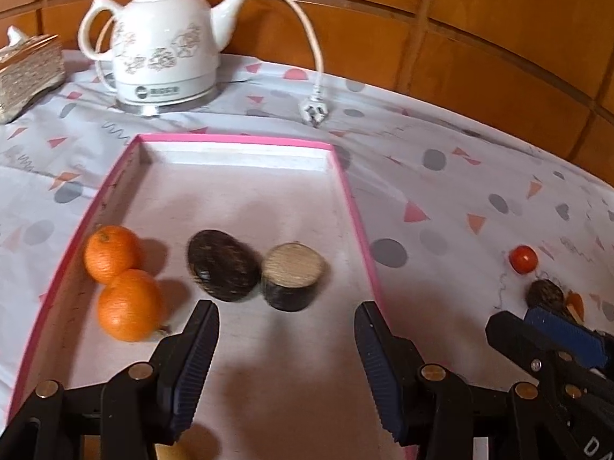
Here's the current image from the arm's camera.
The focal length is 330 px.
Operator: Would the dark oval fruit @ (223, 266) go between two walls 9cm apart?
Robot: yes
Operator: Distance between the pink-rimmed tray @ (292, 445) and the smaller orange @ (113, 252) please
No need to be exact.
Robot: ~14cm
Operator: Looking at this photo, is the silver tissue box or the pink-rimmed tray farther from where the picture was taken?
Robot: the silver tissue box
